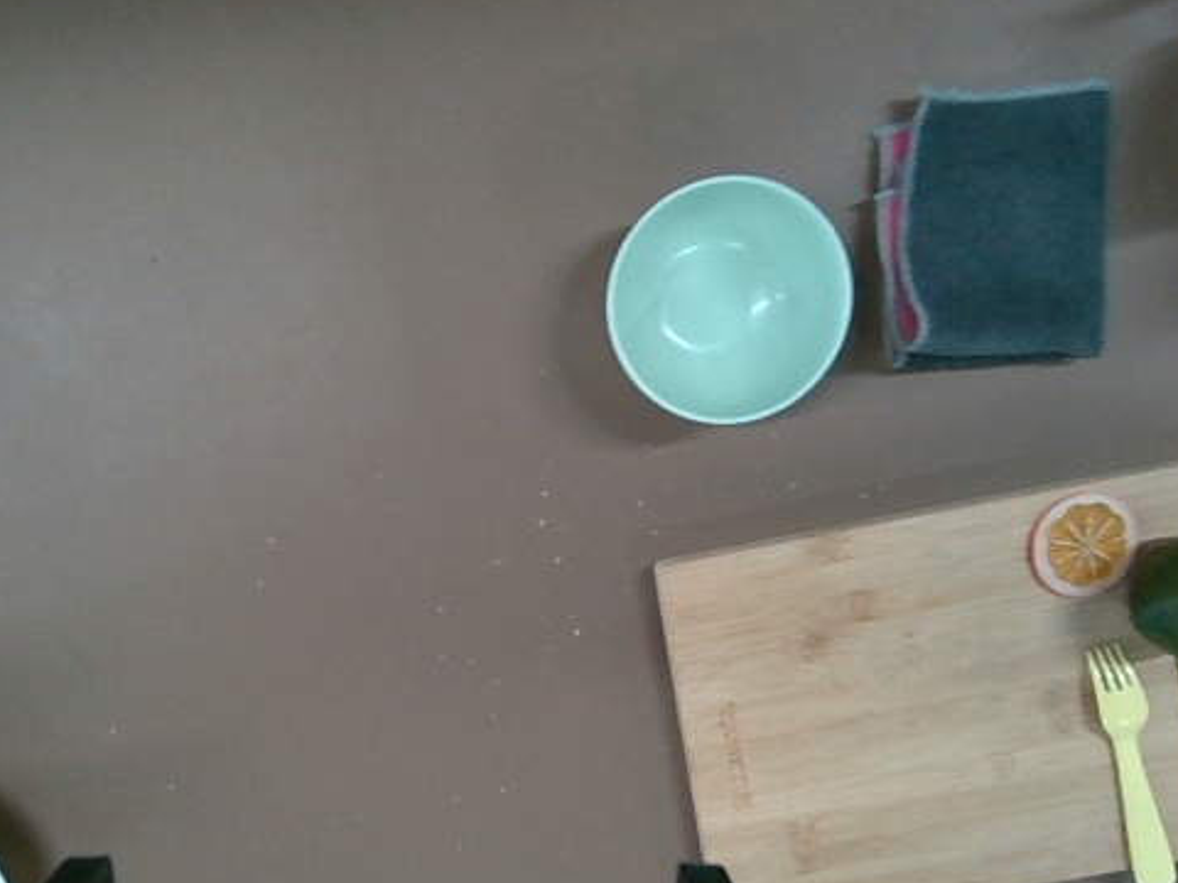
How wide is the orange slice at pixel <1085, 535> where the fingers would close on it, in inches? 2.2 in.
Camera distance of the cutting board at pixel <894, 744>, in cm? 54.7 cm.
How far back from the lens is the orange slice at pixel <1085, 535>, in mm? 516 mm.
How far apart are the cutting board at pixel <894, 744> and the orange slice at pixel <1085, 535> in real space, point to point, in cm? 15.5 cm.
